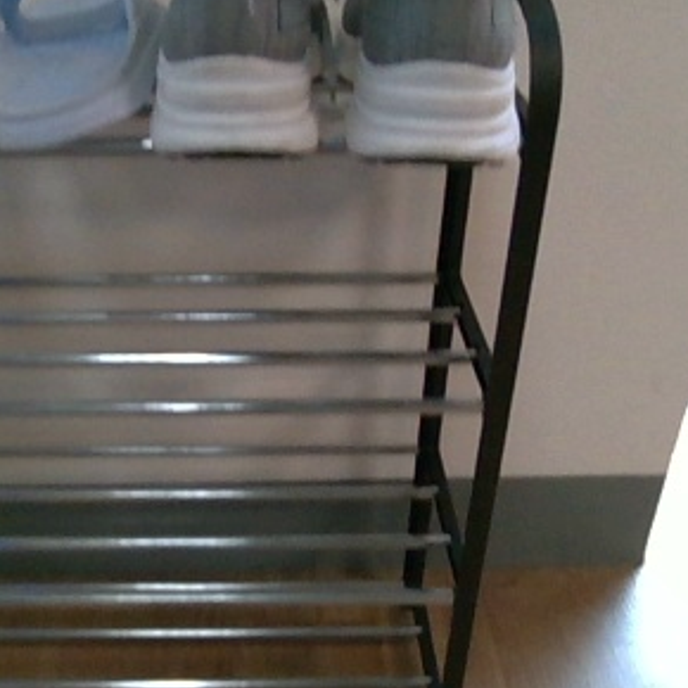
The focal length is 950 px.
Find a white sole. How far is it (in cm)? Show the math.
Position in the image: (224, 103)
Edges: (155, 104), (309, 104)
Size in pixels = 309 − 155 = 154 px
Real size ≈ 8.1 cm
Depth = focal length × real size ÷ size in pixels = 950 × 8.1 ÷ 154 = 50.0 cm
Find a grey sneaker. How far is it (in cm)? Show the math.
Position in the image: (245, 24)
Edges: (170, 7), (326, 21)
Size in pixels = √((326 − 170)² + (21 − 7)²) = 157 px
Real size ≈ 8.1 cm
Depth = focal length × real size ÷ size in pixels = 950 × 8.1 ÷ 157 = 49.0 cm
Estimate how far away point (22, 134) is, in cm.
50.7
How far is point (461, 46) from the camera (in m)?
0.47
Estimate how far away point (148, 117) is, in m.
0.52
